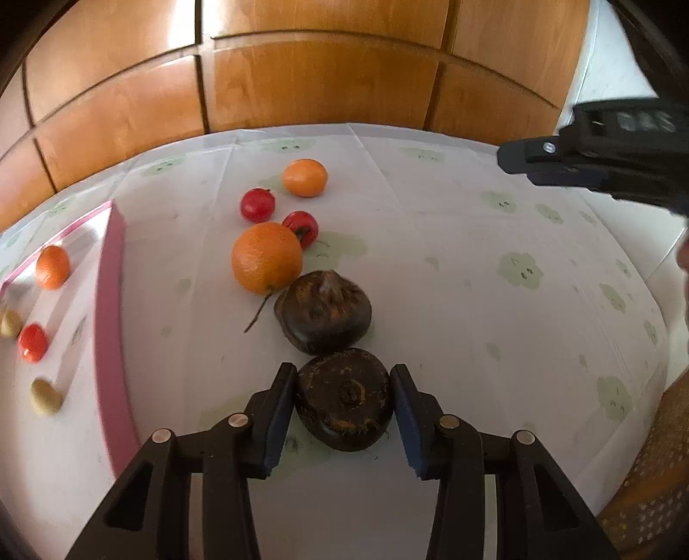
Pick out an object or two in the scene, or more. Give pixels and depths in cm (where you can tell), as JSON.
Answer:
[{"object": "large orange", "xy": [267, 256], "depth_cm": 13.1}, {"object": "red fruit", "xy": [32, 343]}, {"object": "smaller orange", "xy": [305, 177], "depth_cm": 20.2}, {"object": "pink-rimmed tray", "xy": [113, 310]}, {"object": "dark brown round fruit", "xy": [345, 407], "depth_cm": 9.5}, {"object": "desk", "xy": [474, 302], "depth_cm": 16.8}]

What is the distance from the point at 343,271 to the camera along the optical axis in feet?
0.564

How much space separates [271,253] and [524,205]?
1.091 feet

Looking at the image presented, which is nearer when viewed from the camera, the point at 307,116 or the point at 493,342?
the point at 493,342

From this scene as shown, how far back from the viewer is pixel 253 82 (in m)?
0.279

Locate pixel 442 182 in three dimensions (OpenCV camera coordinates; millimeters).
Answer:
(114, -136, 267)

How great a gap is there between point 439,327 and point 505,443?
0.308ft

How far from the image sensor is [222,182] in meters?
0.224

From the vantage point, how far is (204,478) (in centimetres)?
4.9

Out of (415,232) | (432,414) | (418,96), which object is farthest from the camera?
(418,96)

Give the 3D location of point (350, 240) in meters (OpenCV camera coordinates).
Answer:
(0.006, -0.044, 0.191)

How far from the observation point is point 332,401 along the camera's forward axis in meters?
0.096

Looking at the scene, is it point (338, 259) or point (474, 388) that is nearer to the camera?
point (474, 388)

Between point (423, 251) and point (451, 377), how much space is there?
0.099 meters

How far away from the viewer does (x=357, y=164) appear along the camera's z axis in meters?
0.265

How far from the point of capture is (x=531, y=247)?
22.2 cm

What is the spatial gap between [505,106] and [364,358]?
58.8 cm

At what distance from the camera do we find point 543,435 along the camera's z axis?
0.112 m
